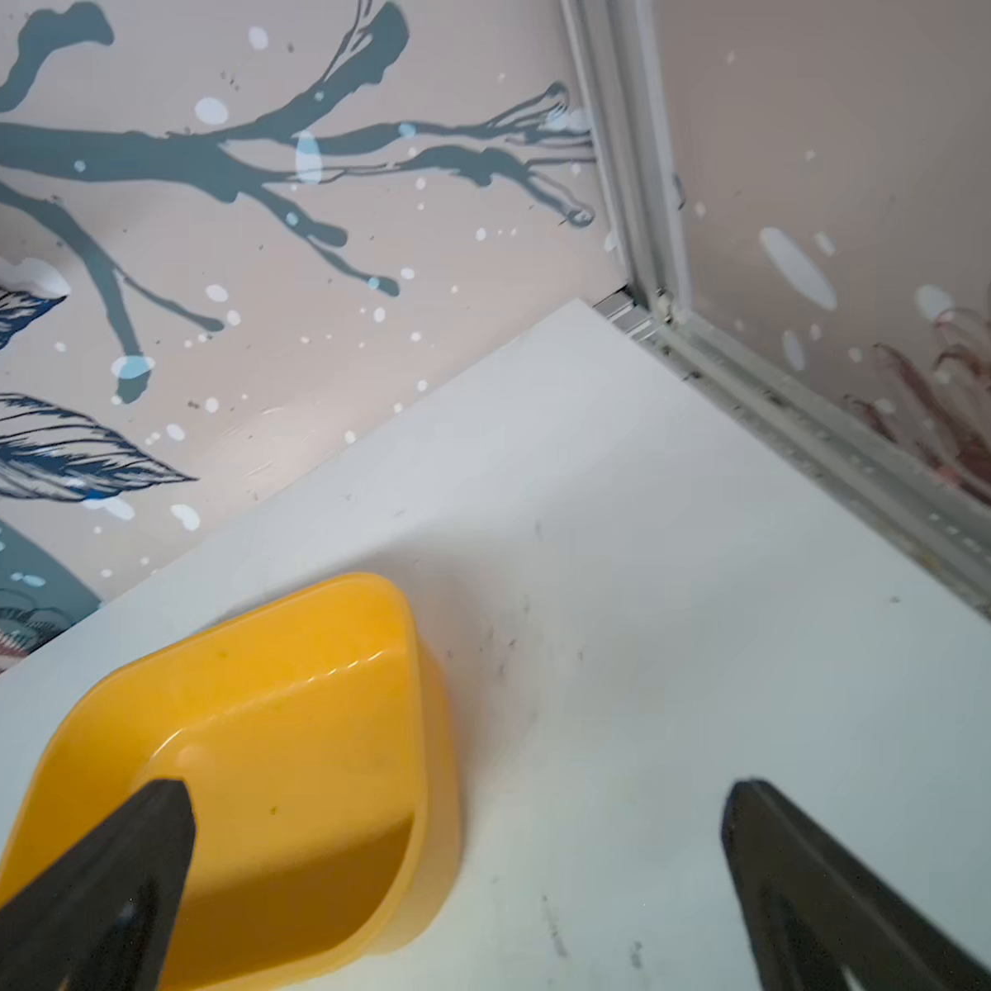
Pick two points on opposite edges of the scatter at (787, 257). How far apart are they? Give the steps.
Actual size ≈ 6.8 cm
Endpoints: (762, 229), (833, 309)
Size in the image = √((833 − 762)² + (309 − 229)²) = 107 px
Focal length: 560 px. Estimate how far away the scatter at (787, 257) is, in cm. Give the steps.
Depth = focal length × actual size / size in the image = 560 × 6.8 / 107 = 35.6 cm
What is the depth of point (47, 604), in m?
0.513
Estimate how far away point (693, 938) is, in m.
0.215
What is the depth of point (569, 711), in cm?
28.4
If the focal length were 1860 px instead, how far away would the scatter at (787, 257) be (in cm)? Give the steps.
Depth = focal length × actual size / size in the image = 1860 × 6.8 / 107 = 118.2 cm
